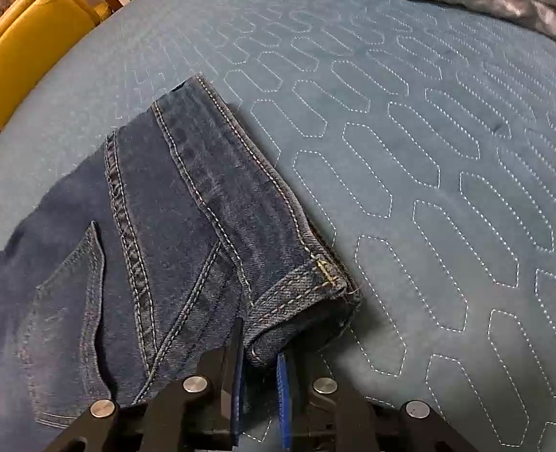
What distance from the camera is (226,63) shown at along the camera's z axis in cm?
28.4

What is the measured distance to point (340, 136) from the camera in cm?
18.8

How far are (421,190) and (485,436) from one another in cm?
13.5

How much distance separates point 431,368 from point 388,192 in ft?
0.313

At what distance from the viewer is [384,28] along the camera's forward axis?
23.9 cm

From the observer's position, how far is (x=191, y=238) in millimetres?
154

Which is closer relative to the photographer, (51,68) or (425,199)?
(425,199)

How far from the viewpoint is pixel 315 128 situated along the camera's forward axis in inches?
7.79

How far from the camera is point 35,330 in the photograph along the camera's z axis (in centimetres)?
17.6

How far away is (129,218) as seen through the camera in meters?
0.178

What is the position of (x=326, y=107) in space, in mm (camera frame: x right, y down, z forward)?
(36, -87, 205)

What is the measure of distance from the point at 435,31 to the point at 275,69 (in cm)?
17.1

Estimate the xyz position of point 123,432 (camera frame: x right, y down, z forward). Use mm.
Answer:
(-39, 51, 54)

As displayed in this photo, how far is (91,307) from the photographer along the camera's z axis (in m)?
0.163

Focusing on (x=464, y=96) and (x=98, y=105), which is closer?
(x=464, y=96)

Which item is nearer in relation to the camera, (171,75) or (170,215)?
(170,215)

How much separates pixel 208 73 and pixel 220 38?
9.2 cm

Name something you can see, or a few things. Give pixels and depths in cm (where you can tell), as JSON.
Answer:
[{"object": "yellow chair", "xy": [17, 44]}, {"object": "dark blue jeans", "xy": [143, 243], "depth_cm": 16.5}, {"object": "blue quilted bedspread", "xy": [452, 184], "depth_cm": 15.0}]
